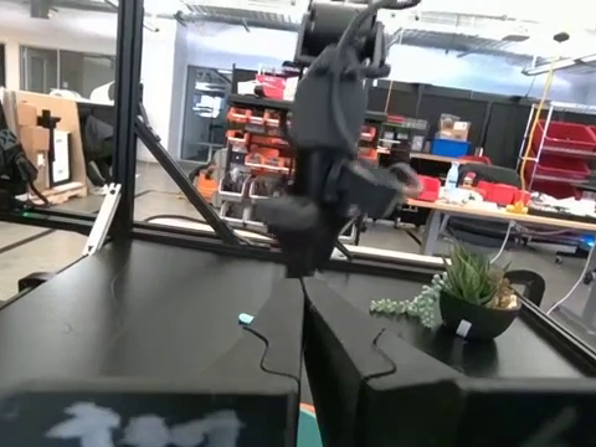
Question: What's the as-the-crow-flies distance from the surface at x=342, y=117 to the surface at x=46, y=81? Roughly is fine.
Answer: roughly 16 feet

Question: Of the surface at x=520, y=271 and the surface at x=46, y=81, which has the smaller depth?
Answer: the surface at x=520, y=271

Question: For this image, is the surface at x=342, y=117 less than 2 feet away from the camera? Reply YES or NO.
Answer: YES

